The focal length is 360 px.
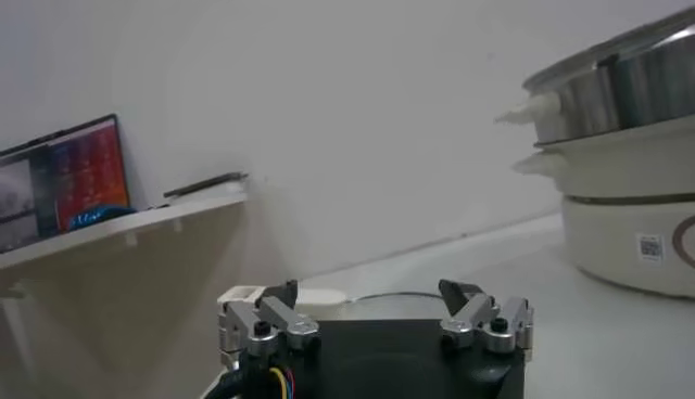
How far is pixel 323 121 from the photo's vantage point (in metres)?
0.727

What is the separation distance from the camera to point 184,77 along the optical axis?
764mm

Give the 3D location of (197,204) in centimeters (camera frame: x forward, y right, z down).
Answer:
(57.9, -25.1, 0.3)

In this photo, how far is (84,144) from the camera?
82.9 cm

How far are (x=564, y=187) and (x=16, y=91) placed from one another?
1.138 metres

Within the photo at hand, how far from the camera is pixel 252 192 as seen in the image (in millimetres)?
766

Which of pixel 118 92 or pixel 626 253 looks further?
pixel 118 92

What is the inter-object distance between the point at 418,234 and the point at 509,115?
15.14 inches

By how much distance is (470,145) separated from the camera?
27.15 inches

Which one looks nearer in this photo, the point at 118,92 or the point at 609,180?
the point at 609,180

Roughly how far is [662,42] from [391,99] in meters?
0.476

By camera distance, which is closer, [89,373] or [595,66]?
[595,66]

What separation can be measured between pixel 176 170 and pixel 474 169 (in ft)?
2.080

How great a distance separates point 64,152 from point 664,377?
110.2cm

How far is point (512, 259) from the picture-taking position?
0.513 m

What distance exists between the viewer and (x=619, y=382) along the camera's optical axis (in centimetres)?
23.9

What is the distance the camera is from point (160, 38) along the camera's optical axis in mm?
763

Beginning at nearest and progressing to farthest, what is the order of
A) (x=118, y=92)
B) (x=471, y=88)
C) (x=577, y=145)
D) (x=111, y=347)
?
(x=577, y=145), (x=471, y=88), (x=118, y=92), (x=111, y=347)

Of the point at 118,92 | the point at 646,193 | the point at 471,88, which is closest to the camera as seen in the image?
the point at 646,193

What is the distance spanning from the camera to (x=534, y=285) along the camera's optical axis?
41.1 centimetres

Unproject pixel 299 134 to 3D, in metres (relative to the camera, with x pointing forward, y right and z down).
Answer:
(0.737, -0.107, -0.140)

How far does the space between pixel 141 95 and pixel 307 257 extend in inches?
20.21

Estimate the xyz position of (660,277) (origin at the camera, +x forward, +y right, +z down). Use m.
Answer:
(0.290, 0.255, 0.061)
